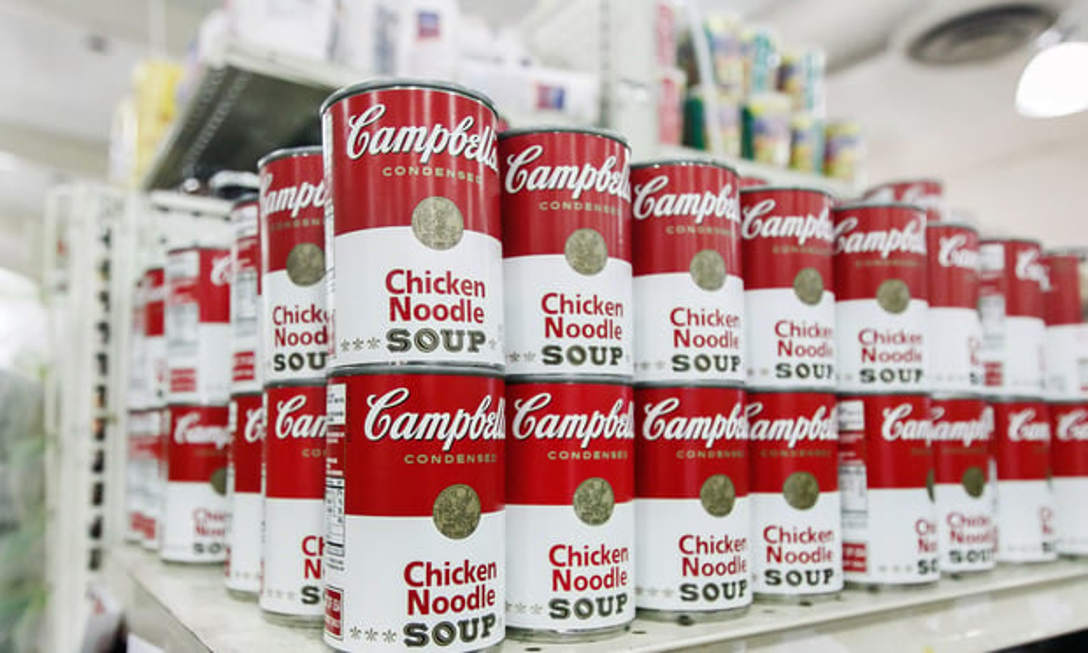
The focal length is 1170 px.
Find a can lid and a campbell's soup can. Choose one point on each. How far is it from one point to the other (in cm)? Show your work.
Can lid: pixel (406, 85), depth ~ 43.5 cm
Campbell's soup can: pixel (413, 227), depth ~ 42.4 cm
Difference across the image ~ 5.4 cm
Depth difference = 43.5 - 42.4 = 1.1 cm
Distance = sqrt(difference across the image**2 + depth difference**2) = sqrt(5.4**2 + 1.1**2) = 5.5 cm
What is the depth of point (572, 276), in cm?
45.9
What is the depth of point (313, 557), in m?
0.471
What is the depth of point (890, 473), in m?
0.541
